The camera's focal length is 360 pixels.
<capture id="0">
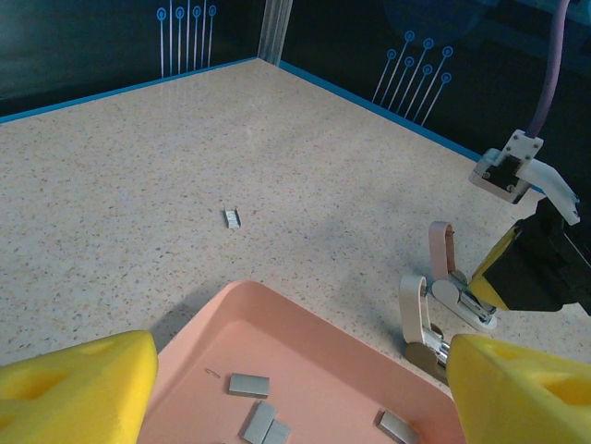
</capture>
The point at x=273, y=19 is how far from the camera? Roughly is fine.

73 cm

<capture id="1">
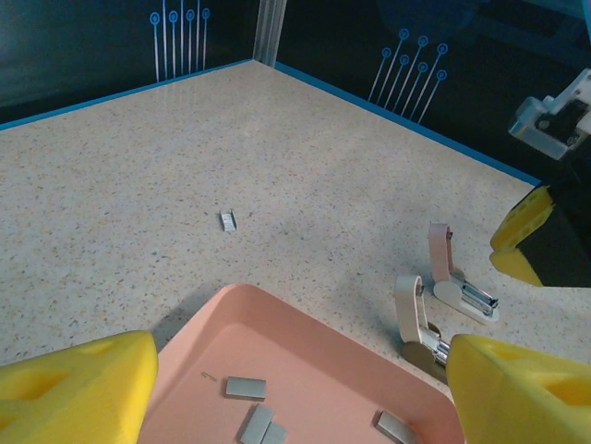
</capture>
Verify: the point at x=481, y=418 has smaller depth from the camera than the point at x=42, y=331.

yep

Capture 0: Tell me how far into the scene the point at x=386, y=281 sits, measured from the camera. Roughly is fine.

36 cm

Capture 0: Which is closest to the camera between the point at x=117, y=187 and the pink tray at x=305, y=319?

the pink tray at x=305, y=319

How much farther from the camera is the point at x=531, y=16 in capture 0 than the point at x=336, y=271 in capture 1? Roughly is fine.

19 cm

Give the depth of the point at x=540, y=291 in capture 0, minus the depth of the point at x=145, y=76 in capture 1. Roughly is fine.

-30 cm

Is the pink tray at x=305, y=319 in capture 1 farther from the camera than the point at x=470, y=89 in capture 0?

nope

